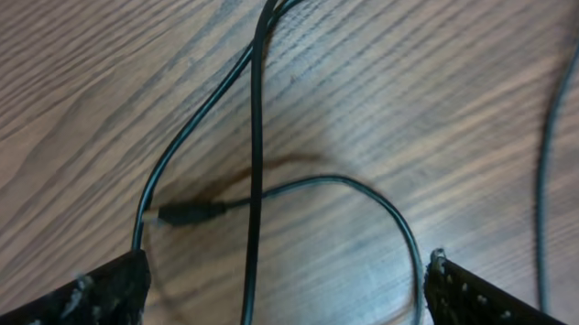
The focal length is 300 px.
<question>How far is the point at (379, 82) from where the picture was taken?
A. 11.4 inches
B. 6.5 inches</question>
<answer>B</answer>
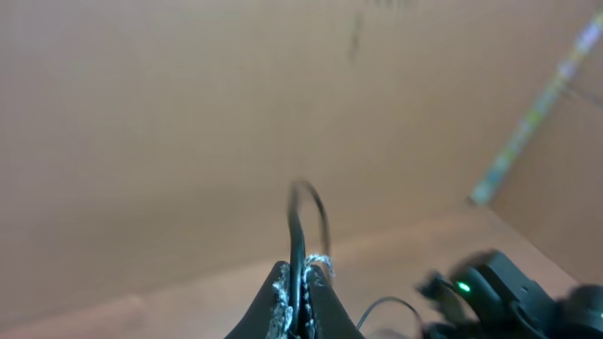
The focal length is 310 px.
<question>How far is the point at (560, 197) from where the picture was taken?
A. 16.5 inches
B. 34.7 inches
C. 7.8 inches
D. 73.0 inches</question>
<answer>B</answer>
